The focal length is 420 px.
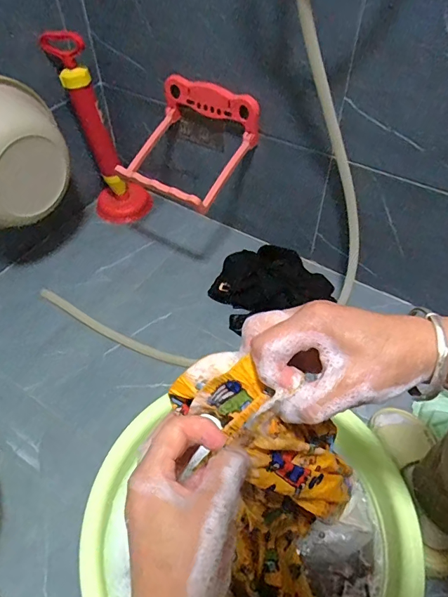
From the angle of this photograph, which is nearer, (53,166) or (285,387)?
(285,387)

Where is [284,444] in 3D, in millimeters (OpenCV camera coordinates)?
(41, 98, 282)

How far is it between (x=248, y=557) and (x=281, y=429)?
10.73 inches

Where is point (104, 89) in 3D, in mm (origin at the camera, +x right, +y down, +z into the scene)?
(-299, -521, 1049)

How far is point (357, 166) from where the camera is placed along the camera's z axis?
0.792m

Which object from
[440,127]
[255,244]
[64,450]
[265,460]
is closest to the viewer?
[265,460]

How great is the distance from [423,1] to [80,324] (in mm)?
821

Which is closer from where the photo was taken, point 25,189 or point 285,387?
point 285,387

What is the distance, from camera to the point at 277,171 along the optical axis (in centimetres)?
92.7

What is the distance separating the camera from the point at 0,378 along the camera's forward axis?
2.758 feet

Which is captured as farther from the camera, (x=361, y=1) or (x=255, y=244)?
(x=255, y=244)

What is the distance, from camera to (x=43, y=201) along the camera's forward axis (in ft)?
2.757

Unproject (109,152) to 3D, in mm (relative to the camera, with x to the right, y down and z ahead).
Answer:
(-283, -361, 1038)

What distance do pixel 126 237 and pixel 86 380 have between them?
0.407m

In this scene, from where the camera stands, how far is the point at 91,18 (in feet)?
3.063

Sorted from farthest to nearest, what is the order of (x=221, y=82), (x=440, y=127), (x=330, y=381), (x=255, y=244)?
(x=255, y=244) > (x=221, y=82) > (x=440, y=127) > (x=330, y=381)

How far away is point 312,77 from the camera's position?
2.272 feet

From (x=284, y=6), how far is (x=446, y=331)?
589 mm

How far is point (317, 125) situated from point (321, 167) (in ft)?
0.316

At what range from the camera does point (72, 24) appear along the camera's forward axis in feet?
3.082

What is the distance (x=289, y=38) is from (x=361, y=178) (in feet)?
0.920

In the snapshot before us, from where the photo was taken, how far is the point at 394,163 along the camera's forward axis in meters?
0.753

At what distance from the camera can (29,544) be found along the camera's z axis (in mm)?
667
